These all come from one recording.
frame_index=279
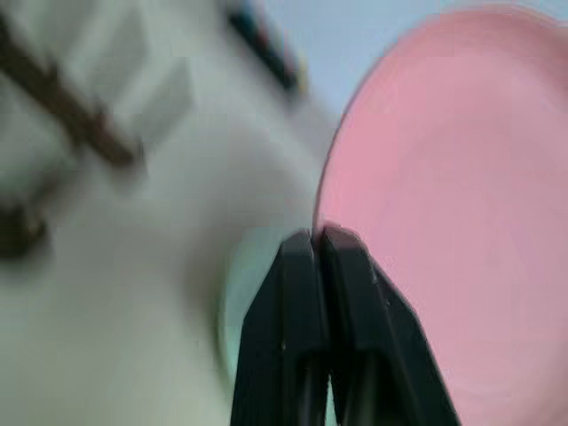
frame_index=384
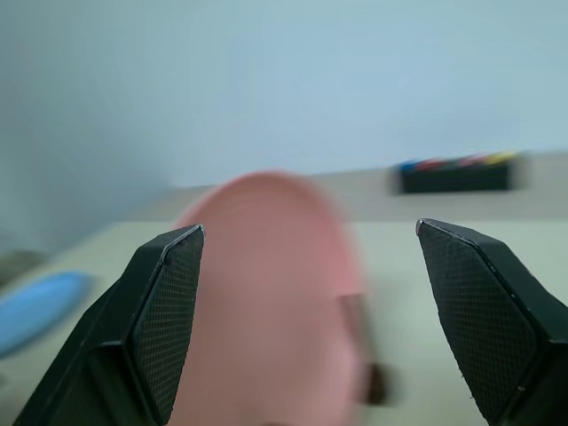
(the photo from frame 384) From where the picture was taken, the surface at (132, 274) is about 67 mm away.
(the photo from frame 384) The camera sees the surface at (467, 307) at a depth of 76 mm.
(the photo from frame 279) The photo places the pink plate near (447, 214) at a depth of 138 mm.
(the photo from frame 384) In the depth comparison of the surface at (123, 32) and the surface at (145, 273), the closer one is the surface at (145, 273).
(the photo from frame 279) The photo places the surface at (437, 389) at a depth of 58 mm.
